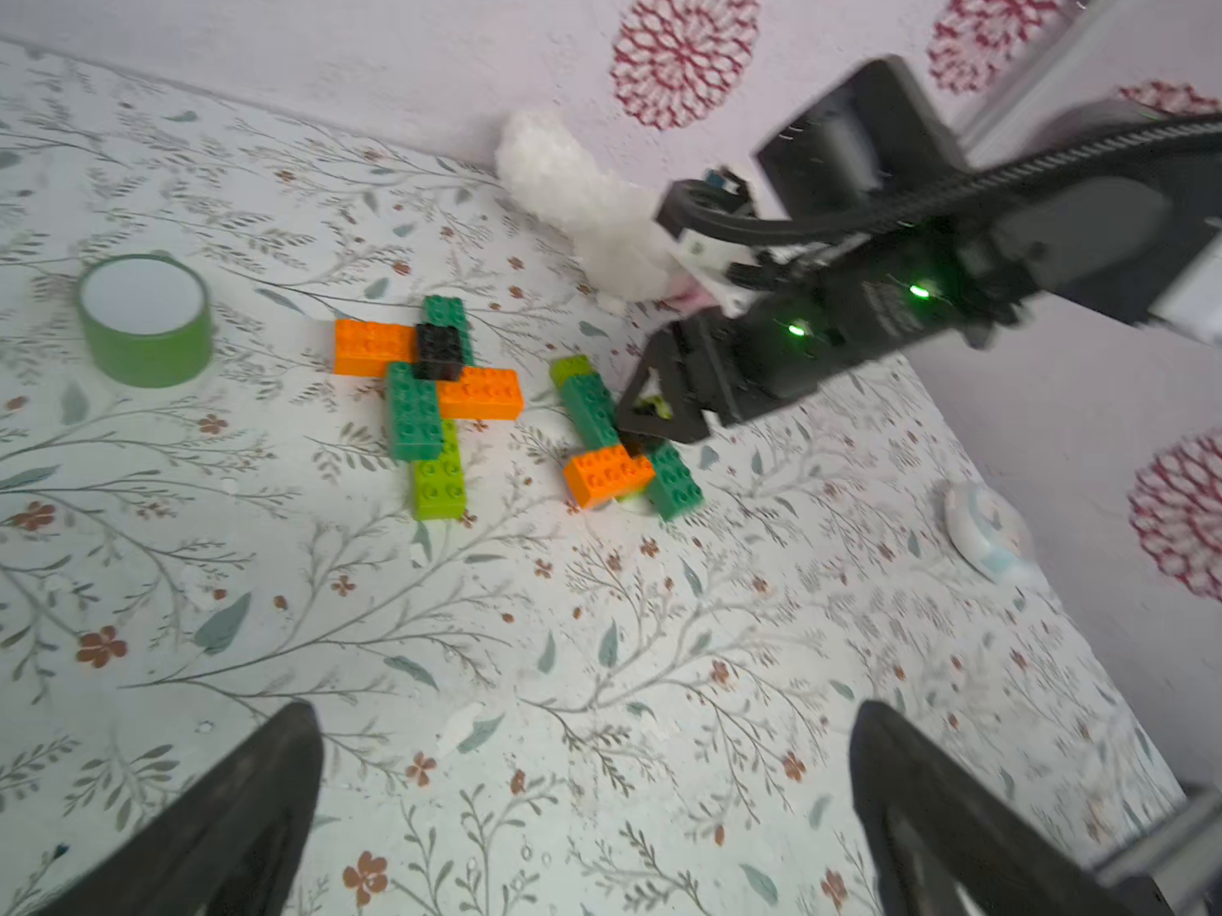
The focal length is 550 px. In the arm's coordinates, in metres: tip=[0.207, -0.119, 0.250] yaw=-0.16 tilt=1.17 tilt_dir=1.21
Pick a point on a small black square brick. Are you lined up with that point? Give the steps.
Small black square brick: pixel (436, 363)
Going straight down, the gripper lands at: (383, 824)
Offset right in the picture ~ -0.024 m (measured in the arm's xy plane; from this camera angle, the point appears right of the landing spot)
Offset up in the picture ~ 0.239 m
Picture right, in the arm's axes = (cos(yaw), sin(yaw)) = (cos(-0.16), sin(-0.16)) = (0.987, -0.159)
Picture up, in the arm's axes = (-sin(yaw), cos(yaw)) = (0.159, 0.987)
Move = offset right * picture right + offset up * picture up = -0.024 * (0.987, -0.159) + 0.239 * (0.159, 0.987) = (0.014, 0.240) m
Target = tip + move = (0.207, -0.119) + (0.014, 0.240) = (0.221, 0.121) m
Length of the move = sqrt(0.014**2 + 0.240**2) = 0.240 m
Lined up (within 0.02 m)? 0.240 >= 0.02, so no
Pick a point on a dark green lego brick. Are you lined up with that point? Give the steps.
Dark green lego brick: pixel (414, 429)
Going straight down, the gripper lands at: (383, 824)
Offset right in the picture ~ -0.029 m (measured in the arm's xy plane; from this camera angle, the point appears right of the landing spot)
Offset up in the picture ~ 0.197 m
Picture right, in the arm's axes = (cos(yaw), sin(yaw)) = (cos(-0.16), sin(-0.16)) = (0.987, -0.159)
Picture up, in the arm's axes = (-sin(yaw), cos(yaw)) = (0.159, 0.987)
Move = offset right * picture right + offset up * picture up = -0.029 * (0.987, -0.159) + 0.197 * (0.159, 0.987) = (0.003, 0.199) m
Target = tip + move = (0.207, -0.119) + (0.003, 0.199) = (0.210, 0.080) m
Length of the move = sqrt(0.003**2 + 0.199**2) = 0.199 m
Lined up (within 0.02 m)? 0.199 >= 0.02, so no
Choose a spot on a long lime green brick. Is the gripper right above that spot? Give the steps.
Long lime green brick: pixel (436, 476)
Going straight down, the gripper lands at: (383, 824)
Offset right in the picture ~ -0.007 m (measured in the arm's xy plane; from this camera angle, the point appears right of the landing spot)
Offset up in the picture ~ 0.178 m
Picture right, in the arm's axes = (cos(yaw), sin(yaw)) = (cos(-0.16), sin(-0.16)) = (0.987, -0.159)
Picture up, in the arm's axes = (-sin(yaw), cos(yaw)) = (0.159, 0.987)
Move = offset right * picture right + offset up * picture up = -0.007 * (0.987, -0.159) + 0.178 * (0.159, 0.987) = (0.021, 0.177) m
Target = tip + move = (0.207, -0.119) + (0.021, 0.177) = (0.228, 0.058) m
Length of the move = sqrt(0.021**2 + 0.177**2) = 0.178 m
Lined up (within 0.02 m)? 0.178 >= 0.02, so no
